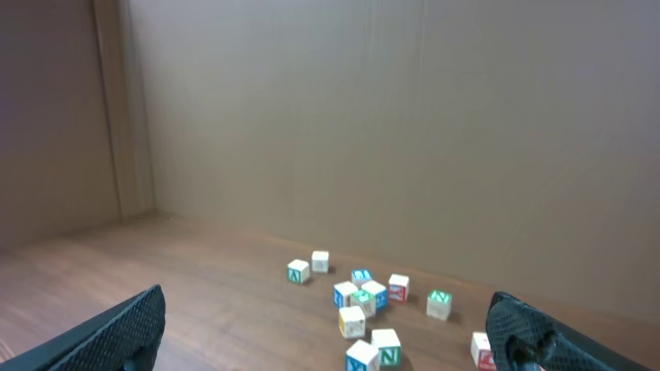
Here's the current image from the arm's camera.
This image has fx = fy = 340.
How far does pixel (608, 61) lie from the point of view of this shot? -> 46.0 centimetres
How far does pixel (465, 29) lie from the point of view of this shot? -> 53.9 centimetres
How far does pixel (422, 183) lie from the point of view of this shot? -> 62.7 centimetres
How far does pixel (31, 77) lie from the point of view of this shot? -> 77.9 centimetres
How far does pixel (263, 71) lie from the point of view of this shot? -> 75.8 centimetres
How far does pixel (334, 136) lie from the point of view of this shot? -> 70.0 centimetres
